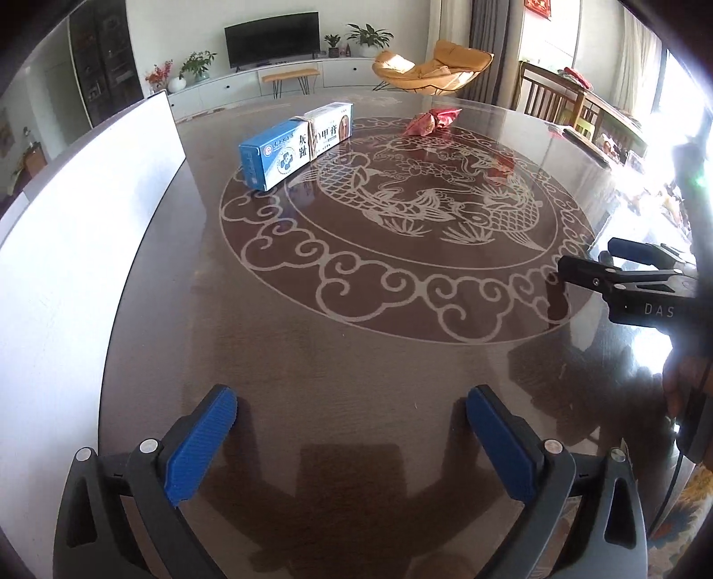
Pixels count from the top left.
1. which one closer to camera, point (377, 141) or point (473, 118)?
Point (377, 141).
2. Point (471, 367) and point (135, 283): how much farther off is the second one? A rough figure will do.
32 millimeters.
3. what's the real distance point (178, 157) to point (473, 118)
A rough figure will do.
448 millimeters.
4. What's the range from the camera to point (178, 157)? A rough figure will do.
245 millimeters.
5. what is distance of point (179, 221) to the camera
A rough figure will do.
189 millimeters.
6. What distance separates point (470, 111) from the camera? A rough figure will do.
372 millimeters.
